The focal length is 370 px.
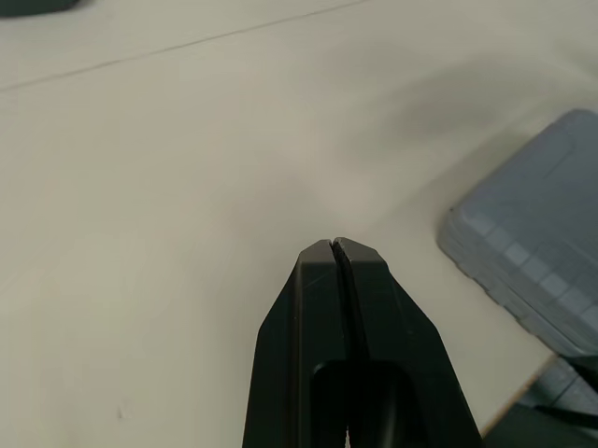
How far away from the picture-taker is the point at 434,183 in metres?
0.282

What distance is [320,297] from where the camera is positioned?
0.067 m

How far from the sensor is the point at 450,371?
59 mm

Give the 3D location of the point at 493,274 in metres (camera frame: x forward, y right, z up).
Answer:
(0.231, 0.123, -0.033)

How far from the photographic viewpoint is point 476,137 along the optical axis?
0.312m

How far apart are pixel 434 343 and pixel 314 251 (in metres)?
0.032

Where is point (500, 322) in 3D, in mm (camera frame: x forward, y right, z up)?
(236, 130, -65)

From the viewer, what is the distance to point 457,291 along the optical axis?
0.797 ft

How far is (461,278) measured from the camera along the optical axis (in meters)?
0.248

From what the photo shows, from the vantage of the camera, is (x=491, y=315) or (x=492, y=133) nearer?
(x=491, y=315)

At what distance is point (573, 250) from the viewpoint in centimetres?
21.4

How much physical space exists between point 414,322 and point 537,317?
0.207 metres

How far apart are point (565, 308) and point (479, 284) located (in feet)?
0.171

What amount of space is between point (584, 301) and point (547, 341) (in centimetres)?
4.1

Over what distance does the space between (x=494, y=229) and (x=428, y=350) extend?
0.188 metres

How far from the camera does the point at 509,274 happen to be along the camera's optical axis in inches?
8.69

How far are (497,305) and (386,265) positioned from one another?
20.9cm

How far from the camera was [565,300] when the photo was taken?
0.203 metres

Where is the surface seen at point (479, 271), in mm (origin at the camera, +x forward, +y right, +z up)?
(238, 117, -32)
